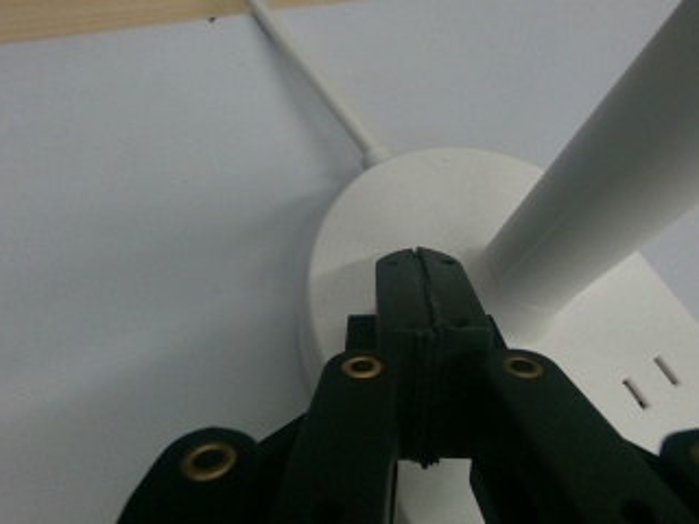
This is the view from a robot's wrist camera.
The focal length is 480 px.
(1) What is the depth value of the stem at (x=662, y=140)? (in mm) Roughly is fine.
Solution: 62 mm
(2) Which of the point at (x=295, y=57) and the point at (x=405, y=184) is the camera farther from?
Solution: The point at (x=295, y=57)
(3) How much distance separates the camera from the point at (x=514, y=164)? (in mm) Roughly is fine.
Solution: 142 mm
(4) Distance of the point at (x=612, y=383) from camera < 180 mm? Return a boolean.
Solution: True
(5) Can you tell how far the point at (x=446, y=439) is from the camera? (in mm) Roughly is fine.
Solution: 78 mm
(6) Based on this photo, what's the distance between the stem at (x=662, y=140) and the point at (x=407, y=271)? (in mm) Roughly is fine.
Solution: 47 mm
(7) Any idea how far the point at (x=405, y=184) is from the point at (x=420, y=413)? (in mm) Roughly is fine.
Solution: 71 mm
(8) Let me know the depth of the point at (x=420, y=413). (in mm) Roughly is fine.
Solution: 77 mm
